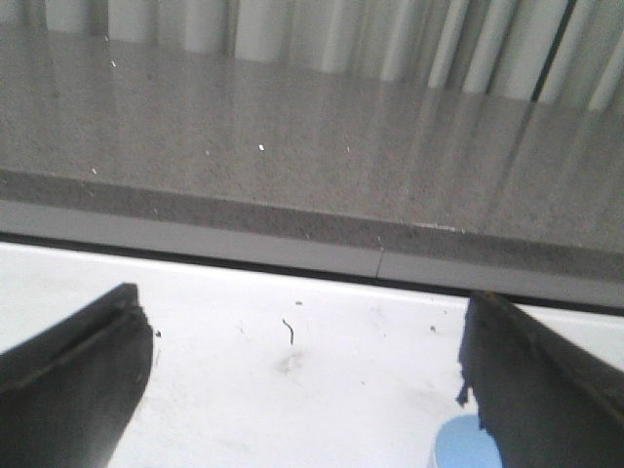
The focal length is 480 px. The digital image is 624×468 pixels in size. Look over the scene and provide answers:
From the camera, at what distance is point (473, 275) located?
560 mm

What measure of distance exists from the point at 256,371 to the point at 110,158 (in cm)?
30.2

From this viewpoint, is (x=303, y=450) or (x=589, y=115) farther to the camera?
(x=589, y=115)

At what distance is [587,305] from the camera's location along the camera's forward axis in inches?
22.77

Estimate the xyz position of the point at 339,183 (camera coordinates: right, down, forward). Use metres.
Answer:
(0.033, -0.035, 0.581)

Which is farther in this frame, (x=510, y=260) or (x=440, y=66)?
(x=440, y=66)

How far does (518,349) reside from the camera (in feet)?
0.288

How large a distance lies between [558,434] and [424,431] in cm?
36.8

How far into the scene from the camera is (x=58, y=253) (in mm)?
545

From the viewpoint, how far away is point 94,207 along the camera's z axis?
52.3cm

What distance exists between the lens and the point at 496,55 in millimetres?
1085

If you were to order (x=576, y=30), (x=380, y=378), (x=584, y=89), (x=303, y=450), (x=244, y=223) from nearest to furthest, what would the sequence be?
(x=303, y=450) → (x=380, y=378) → (x=244, y=223) → (x=576, y=30) → (x=584, y=89)

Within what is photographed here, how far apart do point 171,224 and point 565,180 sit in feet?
1.795

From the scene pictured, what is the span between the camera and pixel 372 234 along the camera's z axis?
52.9 cm

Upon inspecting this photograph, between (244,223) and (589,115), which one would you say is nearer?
(244,223)

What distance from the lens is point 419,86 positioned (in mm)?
1096

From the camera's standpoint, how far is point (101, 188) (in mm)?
510

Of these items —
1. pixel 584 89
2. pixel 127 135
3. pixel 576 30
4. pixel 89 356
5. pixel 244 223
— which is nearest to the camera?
pixel 89 356

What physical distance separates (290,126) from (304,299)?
1.011 ft

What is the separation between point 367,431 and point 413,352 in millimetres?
111

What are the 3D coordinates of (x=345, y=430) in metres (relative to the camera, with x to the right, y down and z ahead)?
(0.027, 0.180, 0.398)

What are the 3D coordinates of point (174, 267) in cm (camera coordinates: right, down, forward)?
(-15.9, 6.3, 55.0)

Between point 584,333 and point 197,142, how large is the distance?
520mm
